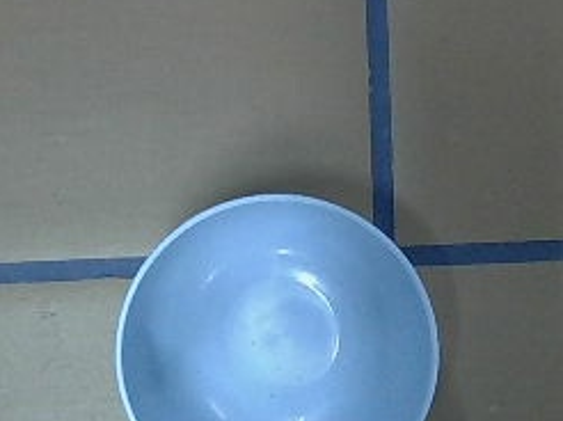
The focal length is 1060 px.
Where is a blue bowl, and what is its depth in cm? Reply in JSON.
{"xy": [275, 339], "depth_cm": 50.0}
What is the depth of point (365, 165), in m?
0.497
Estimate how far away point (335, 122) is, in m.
0.496
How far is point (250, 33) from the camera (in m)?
0.493
